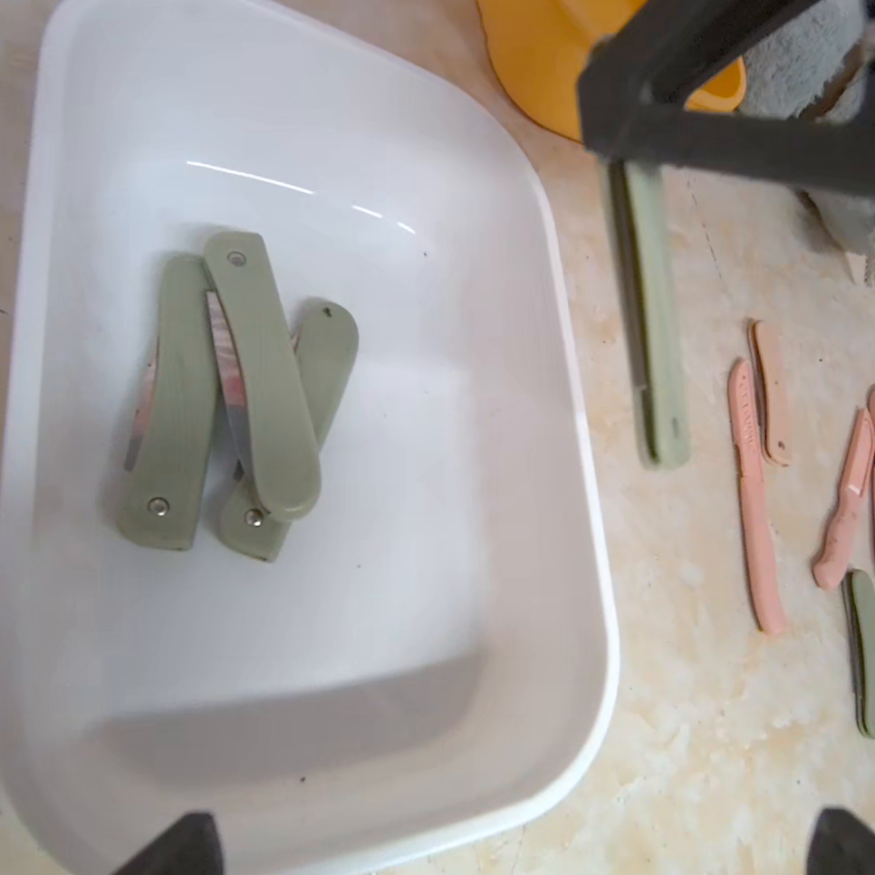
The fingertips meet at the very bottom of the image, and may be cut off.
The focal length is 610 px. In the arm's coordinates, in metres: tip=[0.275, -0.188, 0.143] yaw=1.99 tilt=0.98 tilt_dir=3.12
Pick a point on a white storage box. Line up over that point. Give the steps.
White storage box: at (387, 850)
Going straight down, the gripper lands at: (293, 799)
Offset right in the image ≈ 0.010 m
Offset up in the image ≈ -0.009 m
Image right, in the arm's axes = (cos(yaw), sin(yaw)) = (cos(1.99), sin(1.99)) = (-0.407, 0.913)
Image up, in the arm's axes = (-sin(yaw), cos(yaw)) = (-0.913, -0.407)
Move = offset right × image right + offset up × image up = 0.010 × (-0.407, 0.913) + (-0.009) × (-0.913, -0.407) = (0.004, 0.013) m
New position = tip + move = (0.275, -0.188) + (0.004, 0.013) = (0.279, -0.175) m
Distance to move = √(0.004² + 0.013²) = 0.014 m
Lined up to begin with (within 0.02 m)? 0.014 < 0.02, so yes
